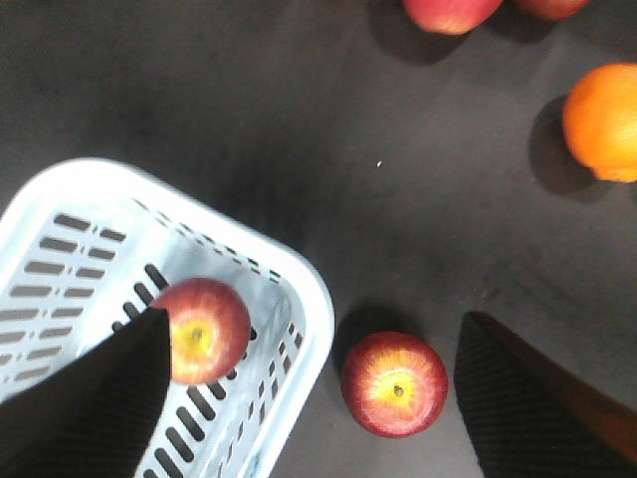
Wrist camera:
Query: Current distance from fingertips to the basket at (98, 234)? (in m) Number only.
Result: 0.273
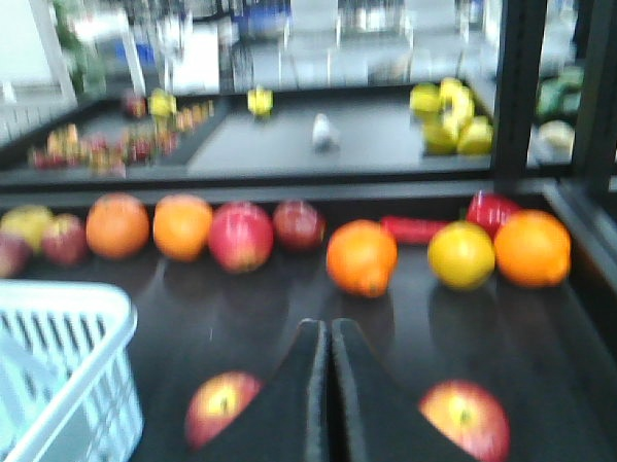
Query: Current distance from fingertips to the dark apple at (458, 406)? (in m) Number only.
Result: 0.330
